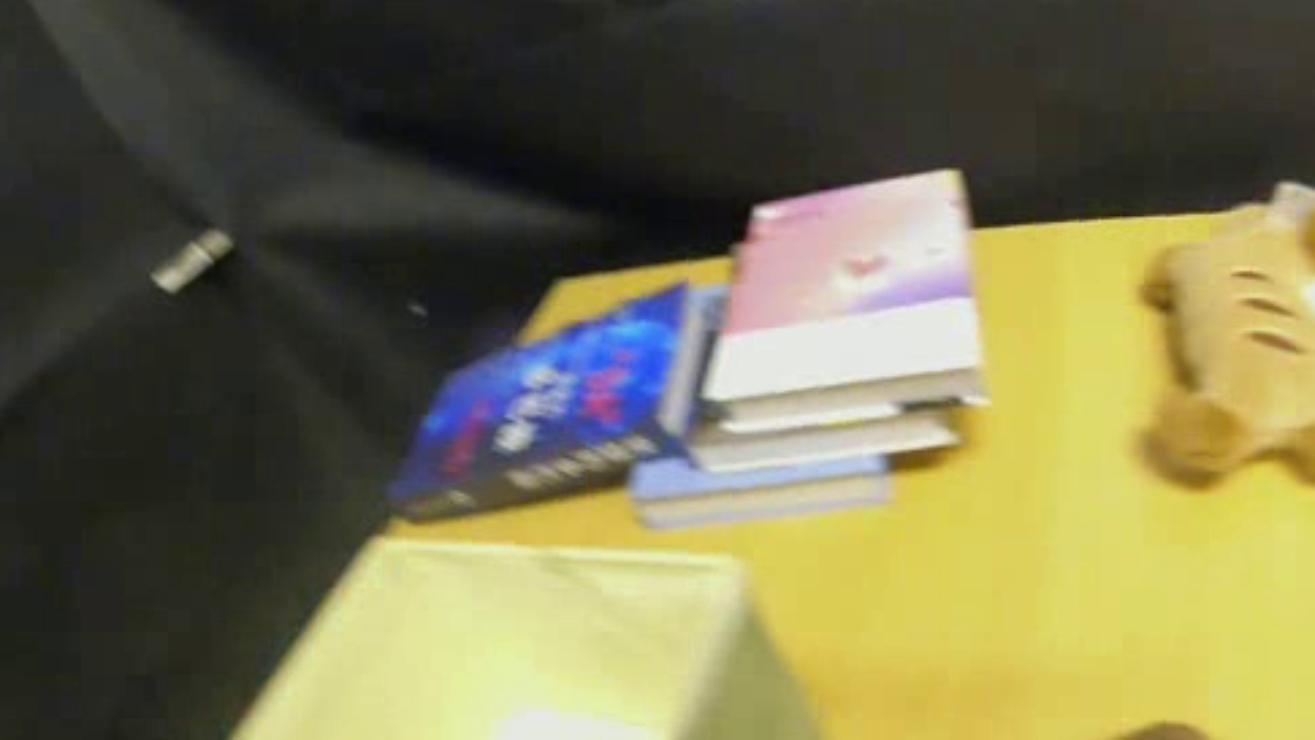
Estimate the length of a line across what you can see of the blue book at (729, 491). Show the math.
Real size ≈ 16.2 cm
Edge pixels: (632, 494), (890, 487)
Size in the image = √((890 - 632)² + (494 - 487)²) = 258 px
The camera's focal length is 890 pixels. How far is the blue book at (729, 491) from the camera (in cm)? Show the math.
Distance from the camera = focal length · real size / size in the image = 890 · 16.2 / 258 = 55.9 cm
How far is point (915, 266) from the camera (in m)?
0.528
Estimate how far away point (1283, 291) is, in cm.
40.4
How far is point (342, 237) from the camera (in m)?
1.030
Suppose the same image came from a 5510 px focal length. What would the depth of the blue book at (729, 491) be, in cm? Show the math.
Distance from the camera = focal length · real size / size in the image = 5510 · 16.2 / 258 = 346.0 cm
